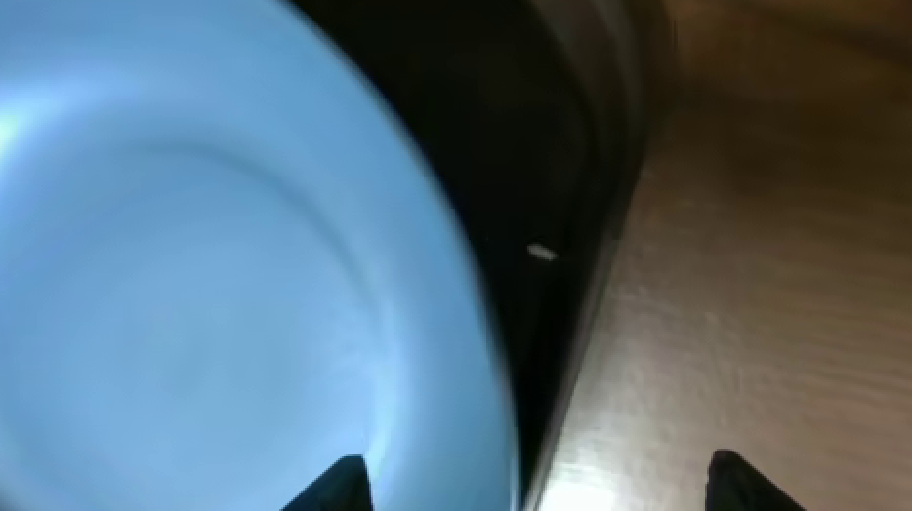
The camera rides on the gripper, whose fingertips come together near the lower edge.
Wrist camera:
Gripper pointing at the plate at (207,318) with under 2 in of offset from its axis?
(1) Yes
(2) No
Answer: (2)
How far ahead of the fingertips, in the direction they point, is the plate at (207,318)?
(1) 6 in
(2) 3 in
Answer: (2)
